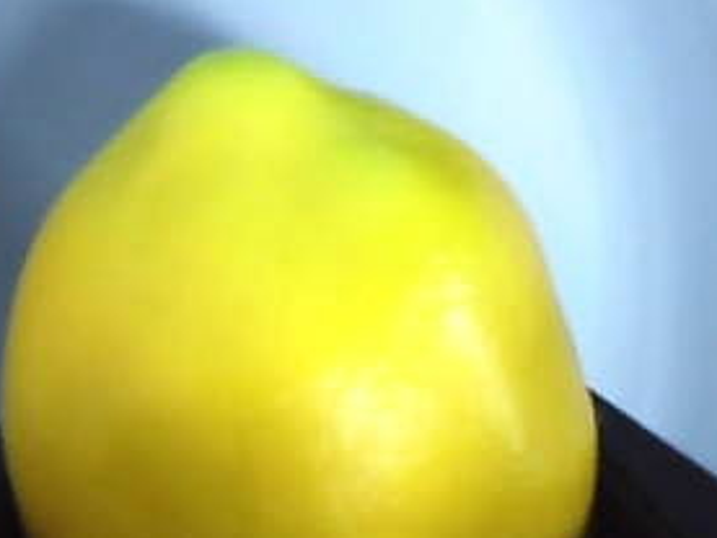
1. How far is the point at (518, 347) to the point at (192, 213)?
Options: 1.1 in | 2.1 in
1.1 in
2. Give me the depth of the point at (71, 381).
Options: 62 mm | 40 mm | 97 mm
97 mm
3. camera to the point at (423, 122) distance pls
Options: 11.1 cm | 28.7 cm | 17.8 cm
11.1 cm
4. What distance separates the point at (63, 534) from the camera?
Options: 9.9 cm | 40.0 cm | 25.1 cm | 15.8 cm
9.9 cm
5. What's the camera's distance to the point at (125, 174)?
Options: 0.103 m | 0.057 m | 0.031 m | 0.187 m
0.103 m
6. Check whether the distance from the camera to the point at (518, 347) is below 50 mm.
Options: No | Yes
No
